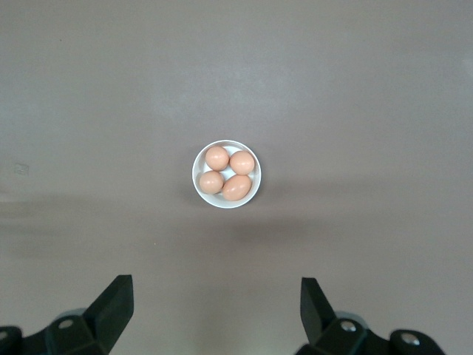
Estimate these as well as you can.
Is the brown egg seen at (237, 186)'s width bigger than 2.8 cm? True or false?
True.
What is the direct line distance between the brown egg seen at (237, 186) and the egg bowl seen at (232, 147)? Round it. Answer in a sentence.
Taking depth into account, the brown egg seen at (237, 186) and the egg bowl seen at (232, 147) are 7 cm apart.
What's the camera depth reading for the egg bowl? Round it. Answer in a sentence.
The camera sees the egg bowl at a depth of 51 cm.
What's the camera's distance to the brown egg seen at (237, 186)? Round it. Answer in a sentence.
The camera depth at the brown egg seen at (237, 186) is 49 cm.
